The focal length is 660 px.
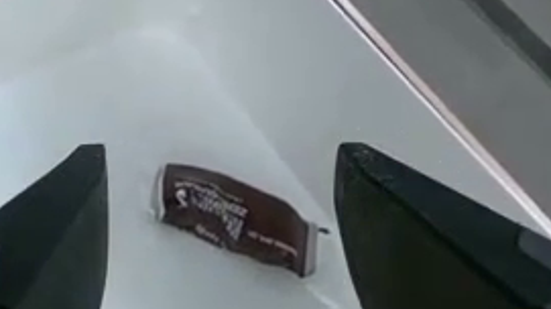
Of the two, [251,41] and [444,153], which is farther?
[251,41]

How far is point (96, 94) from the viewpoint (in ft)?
0.864

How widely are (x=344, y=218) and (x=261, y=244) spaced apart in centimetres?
12.8

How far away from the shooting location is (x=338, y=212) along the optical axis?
0.369ft

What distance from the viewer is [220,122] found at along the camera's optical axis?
0.272 meters

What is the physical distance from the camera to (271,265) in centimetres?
23.9

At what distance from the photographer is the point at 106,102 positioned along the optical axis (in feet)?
0.864

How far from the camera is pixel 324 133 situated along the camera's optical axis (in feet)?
0.808

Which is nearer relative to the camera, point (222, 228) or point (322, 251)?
point (222, 228)

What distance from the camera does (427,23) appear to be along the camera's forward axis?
1.582 metres

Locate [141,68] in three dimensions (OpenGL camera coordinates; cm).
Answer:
(-5.7, 3.7, -27.5)

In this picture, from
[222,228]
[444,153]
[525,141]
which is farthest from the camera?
[525,141]

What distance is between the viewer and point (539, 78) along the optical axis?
5.190 feet

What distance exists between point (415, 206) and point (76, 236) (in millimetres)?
42

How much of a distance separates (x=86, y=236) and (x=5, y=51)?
18.6cm

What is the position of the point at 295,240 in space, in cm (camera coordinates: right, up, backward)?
(0.6, -3.0, -24.2)

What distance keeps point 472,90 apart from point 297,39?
4.443 feet

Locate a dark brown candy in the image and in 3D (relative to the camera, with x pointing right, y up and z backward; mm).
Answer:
[234, 212], at (-15, -20, -236)
